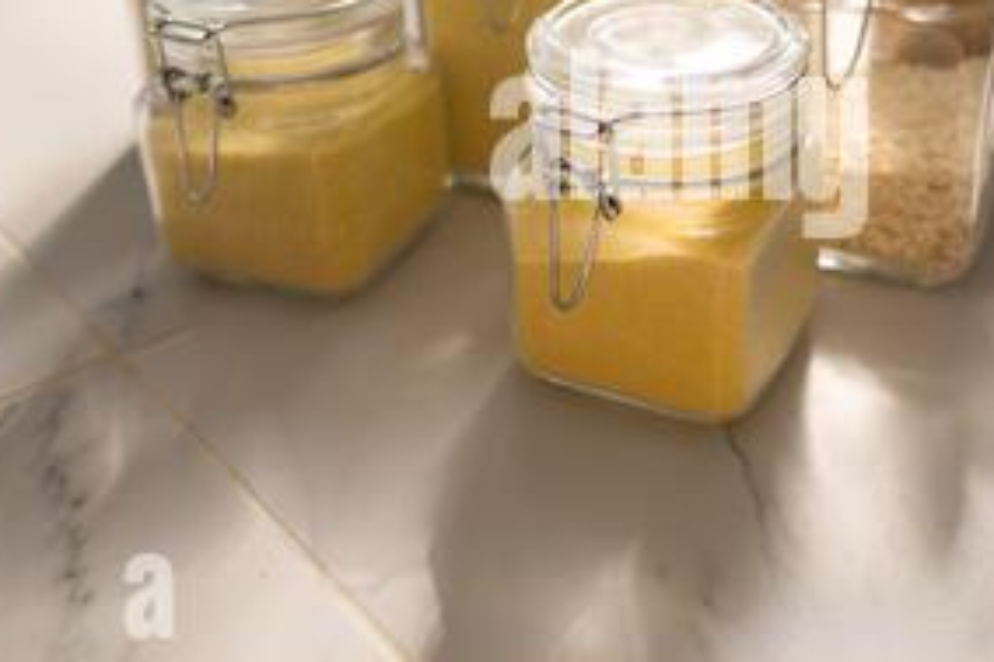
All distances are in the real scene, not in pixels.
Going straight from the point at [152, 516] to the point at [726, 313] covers 18.7 cm.
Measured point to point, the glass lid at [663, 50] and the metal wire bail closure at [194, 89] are 17.2 cm apart.
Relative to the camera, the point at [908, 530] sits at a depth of 68.9 cm.
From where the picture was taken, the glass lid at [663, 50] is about 71.8 cm away.
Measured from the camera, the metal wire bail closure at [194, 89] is 77.8 cm away.
